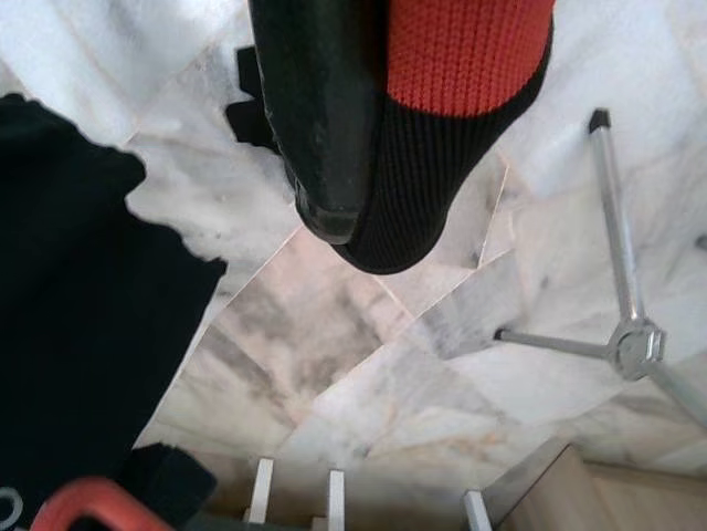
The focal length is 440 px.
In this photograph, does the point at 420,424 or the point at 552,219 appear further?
the point at 420,424

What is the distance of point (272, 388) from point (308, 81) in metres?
0.981

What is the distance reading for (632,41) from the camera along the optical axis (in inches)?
24.70

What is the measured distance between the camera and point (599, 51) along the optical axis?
63.2cm

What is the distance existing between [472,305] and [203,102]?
600 mm

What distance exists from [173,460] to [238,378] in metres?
0.575

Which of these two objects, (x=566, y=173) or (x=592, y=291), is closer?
(x=566, y=173)

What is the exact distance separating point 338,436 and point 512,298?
0.538 metres

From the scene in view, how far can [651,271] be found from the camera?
0.836 m

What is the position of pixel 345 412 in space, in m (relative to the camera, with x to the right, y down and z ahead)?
(-0.021, 0.318, 1.037)

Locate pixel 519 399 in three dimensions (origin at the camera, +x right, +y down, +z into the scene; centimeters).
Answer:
(38.1, 28.5, 101.8)

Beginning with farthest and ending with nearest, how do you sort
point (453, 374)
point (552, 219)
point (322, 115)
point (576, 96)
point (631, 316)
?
point (453, 374), point (552, 219), point (576, 96), point (631, 316), point (322, 115)

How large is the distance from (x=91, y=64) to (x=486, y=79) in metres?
0.740

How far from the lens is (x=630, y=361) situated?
54.9cm

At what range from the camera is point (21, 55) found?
616 mm

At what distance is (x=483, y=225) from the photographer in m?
0.783

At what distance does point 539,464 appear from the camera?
114.4 cm

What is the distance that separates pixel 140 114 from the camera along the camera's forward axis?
26.01 inches

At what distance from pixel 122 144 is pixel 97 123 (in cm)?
4.3

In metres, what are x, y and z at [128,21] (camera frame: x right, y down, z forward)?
(-0.309, -0.349, 0.599)

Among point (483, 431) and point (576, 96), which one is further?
point (483, 431)

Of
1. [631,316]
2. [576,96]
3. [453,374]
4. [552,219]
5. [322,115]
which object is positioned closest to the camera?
[322,115]

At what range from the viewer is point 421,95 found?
0.065 metres
